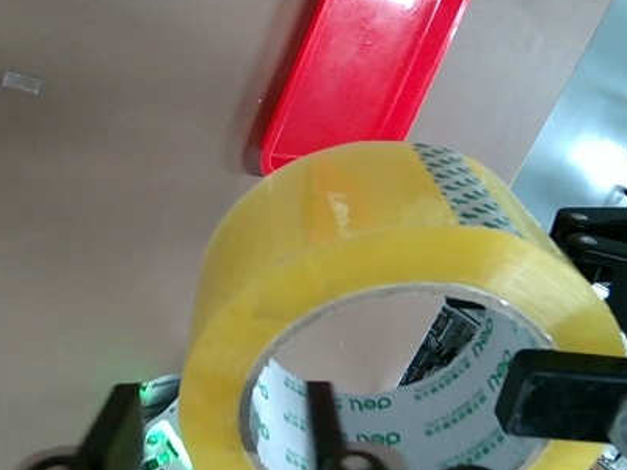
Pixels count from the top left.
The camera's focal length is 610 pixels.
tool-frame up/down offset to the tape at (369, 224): 0.05 metres up
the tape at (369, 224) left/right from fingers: 0.04 metres right
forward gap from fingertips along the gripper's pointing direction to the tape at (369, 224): 0.02 metres
